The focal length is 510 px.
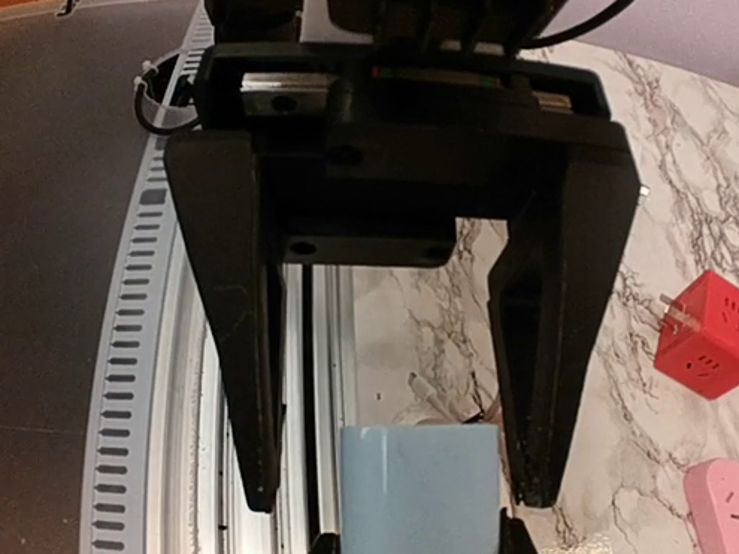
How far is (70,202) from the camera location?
341 millimetres

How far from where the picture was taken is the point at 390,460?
0.075 metres

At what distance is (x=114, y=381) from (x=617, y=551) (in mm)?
317

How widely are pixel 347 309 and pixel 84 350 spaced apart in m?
0.169

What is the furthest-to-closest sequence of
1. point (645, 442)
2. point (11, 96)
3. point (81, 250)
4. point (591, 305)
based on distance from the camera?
point (11, 96) > point (81, 250) > point (645, 442) > point (591, 305)

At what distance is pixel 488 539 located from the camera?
0.239 feet

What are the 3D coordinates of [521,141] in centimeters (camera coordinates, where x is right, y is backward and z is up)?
(3.2, -10.5, 2.9)

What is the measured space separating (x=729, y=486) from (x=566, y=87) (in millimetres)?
280

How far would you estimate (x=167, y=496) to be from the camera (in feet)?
0.810

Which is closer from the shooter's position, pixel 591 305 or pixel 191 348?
pixel 591 305

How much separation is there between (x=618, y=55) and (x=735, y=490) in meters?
0.521

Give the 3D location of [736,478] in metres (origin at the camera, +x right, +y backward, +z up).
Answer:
(0.229, -0.248, -0.125)

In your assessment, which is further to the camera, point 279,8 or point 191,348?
point 279,8

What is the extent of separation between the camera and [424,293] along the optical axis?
0.333m

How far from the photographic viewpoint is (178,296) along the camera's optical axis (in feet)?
1.022

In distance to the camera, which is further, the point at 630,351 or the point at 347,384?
the point at 630,351

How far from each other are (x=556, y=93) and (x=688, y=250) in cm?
36.0

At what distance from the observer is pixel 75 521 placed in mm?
231

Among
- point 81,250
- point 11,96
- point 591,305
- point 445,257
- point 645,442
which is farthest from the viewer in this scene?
point 11,96

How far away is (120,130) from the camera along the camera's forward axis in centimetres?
38.4

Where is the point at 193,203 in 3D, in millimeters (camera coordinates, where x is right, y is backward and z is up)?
(-35, -98, 15)

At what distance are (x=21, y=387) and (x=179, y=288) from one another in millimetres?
123

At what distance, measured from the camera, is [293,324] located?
313mm
